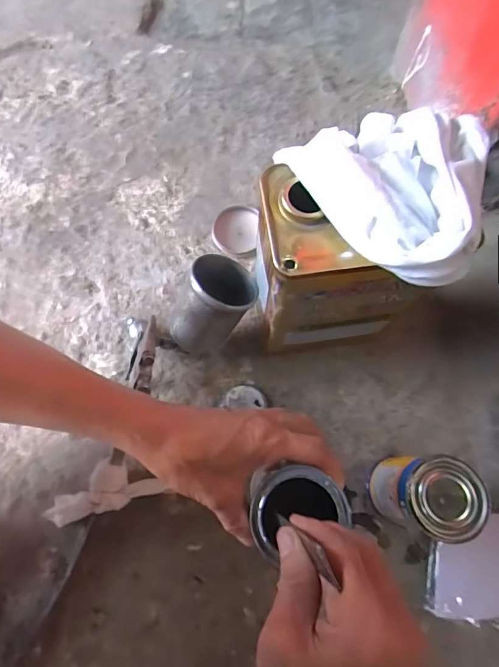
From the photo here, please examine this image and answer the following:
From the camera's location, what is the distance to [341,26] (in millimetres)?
741

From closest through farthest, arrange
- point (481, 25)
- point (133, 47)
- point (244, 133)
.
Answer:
1. point (481, 25)
2. point (244, 133)
3. point (133, 47)

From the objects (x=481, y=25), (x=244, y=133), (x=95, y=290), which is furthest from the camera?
(x=244, y=133)

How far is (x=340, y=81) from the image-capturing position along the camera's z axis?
2.320 ft

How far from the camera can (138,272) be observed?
0.608m

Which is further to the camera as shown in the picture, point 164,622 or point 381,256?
point 164,622

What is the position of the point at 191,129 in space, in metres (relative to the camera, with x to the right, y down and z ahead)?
(-0.095, -0.332, 0.689)

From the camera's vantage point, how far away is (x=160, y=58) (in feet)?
2.434

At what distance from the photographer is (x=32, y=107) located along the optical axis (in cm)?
70.3

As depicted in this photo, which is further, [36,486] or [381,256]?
[36,486]

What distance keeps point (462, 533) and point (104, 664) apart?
0.396 m

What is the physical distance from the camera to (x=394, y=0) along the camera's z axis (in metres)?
0.729

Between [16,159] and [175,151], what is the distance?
25.8 centimetres

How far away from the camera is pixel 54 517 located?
1.636 ft

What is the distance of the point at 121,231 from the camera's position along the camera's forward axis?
0.627 m

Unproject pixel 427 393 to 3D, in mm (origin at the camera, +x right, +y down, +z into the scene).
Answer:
(226, 75, 558)

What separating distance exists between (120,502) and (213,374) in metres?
0.188

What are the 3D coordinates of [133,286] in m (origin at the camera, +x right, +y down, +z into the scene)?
(-0.165, -0.067, 0.604)

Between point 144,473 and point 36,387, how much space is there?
28.4 cm

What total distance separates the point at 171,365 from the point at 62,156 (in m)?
0.393

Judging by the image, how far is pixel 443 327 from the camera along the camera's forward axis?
57.5 cm

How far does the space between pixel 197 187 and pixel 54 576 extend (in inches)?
21.42

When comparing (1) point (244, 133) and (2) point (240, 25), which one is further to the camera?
(2) point (240, 25)
